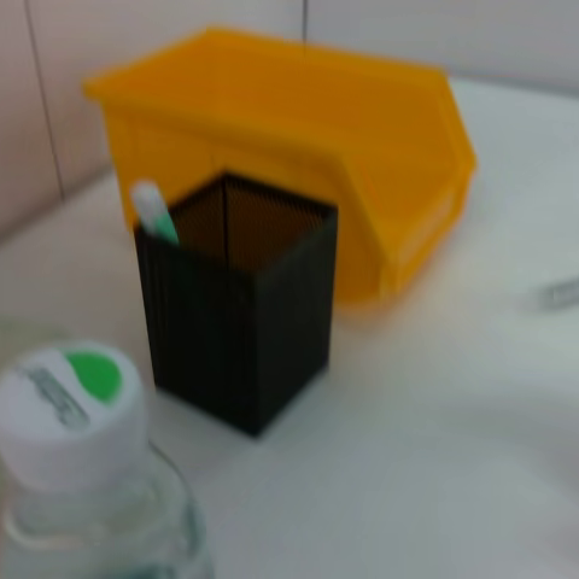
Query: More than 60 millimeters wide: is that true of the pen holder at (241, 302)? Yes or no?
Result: yes
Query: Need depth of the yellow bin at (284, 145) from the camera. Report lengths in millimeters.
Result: 399 millimeters
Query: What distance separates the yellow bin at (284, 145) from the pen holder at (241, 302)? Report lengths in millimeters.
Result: 115 millimeters
